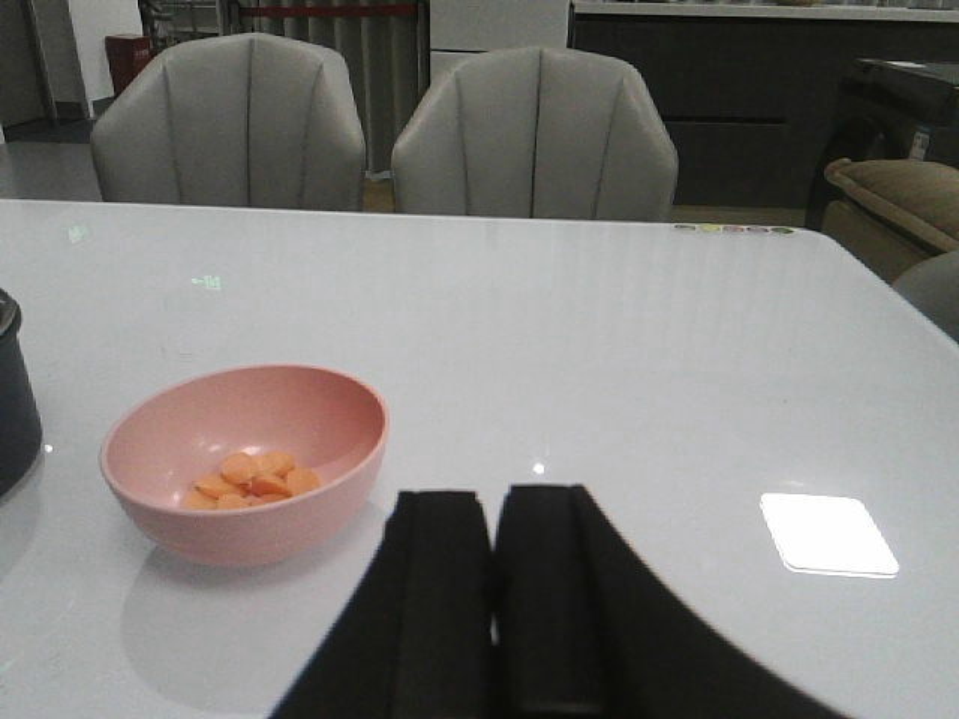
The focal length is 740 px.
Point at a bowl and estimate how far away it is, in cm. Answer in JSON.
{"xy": [315, 412], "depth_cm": 42.1}
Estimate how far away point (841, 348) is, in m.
0.597
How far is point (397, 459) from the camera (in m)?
0.441
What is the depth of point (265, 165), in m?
1.373
